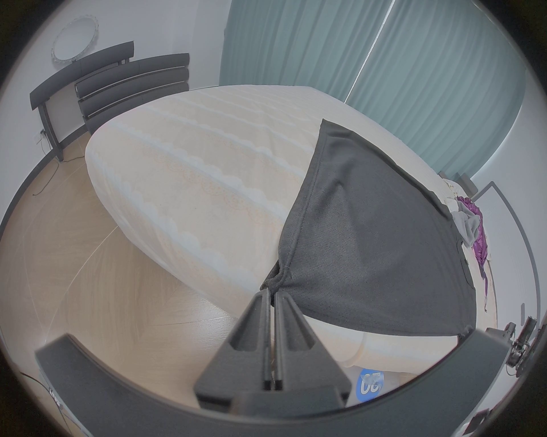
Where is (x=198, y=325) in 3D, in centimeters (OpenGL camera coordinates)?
(-24.0, -34.6, -38.2)

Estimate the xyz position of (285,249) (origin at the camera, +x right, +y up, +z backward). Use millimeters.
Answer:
(11, -27, -127)

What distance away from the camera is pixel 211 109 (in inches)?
9.75

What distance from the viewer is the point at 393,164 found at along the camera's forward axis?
1.031 ft

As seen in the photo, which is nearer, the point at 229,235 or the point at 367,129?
the point at 229,235

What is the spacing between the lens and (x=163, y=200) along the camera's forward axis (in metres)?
0.127

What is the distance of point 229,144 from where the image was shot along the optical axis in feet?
0.628

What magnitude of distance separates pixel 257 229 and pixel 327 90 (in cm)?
172.8

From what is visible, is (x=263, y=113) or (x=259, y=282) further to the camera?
(x=263, y=113)

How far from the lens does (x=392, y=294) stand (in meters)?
0.122

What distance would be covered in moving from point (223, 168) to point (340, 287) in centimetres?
17.4

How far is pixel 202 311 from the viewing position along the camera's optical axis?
407 millimetres

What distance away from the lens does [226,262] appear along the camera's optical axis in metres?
0.118

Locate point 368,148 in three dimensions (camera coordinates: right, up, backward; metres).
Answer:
(0.246, 0.182, -0.319)

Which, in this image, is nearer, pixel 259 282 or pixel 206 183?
pixel 259 282

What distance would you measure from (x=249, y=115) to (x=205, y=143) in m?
0.146

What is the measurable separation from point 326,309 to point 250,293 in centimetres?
6.5

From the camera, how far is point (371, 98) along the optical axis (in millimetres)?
986

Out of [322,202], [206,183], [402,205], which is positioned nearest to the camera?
[206,183]

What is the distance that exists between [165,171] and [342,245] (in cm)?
21.0

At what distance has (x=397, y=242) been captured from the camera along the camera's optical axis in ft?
0.537

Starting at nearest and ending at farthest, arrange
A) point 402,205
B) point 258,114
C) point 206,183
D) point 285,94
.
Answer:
point 206,183
point 402,205
point 258,114
point 285,94

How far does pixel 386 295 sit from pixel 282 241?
127 mm
